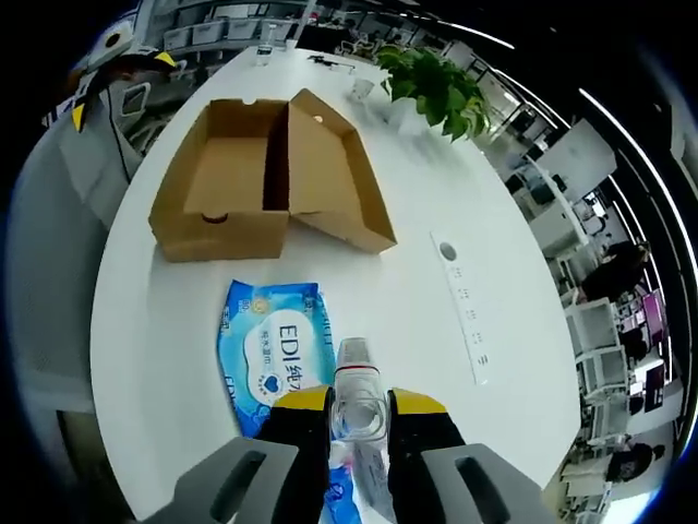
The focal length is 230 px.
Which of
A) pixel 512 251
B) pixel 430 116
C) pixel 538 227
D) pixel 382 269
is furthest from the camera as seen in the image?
pixel 538 227

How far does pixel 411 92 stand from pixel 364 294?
501mm

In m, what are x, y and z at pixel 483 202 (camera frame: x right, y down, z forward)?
(0.376, -0.237, 0.600)

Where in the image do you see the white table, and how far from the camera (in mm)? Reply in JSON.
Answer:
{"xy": [436, 328], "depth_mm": 334}

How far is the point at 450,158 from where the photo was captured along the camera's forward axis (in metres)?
0.65

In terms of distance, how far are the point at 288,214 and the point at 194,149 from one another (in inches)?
9.36

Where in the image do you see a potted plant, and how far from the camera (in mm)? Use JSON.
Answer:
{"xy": [436, 93], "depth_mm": 415}

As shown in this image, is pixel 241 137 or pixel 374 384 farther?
pixel 241 137

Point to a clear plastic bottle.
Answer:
(357, 401)

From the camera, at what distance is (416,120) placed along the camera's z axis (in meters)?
0.54

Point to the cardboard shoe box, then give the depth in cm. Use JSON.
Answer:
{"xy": [224, 186], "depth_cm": 29.0}

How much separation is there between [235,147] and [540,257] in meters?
0.96

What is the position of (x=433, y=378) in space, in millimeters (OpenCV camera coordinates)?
(105, 139, 296)

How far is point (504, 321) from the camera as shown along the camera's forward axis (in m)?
0.41

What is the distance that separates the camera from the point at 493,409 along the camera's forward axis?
31.2 cm

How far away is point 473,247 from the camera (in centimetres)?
46.6

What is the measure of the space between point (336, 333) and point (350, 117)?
1.886ft

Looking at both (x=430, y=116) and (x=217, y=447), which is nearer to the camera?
(x=217, y=447)

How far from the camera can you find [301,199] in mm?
234

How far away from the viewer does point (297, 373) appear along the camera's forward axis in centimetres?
20.6

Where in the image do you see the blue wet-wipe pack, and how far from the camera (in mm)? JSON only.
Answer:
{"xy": [275, 355], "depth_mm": 206}

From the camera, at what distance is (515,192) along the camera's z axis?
3.01 meters
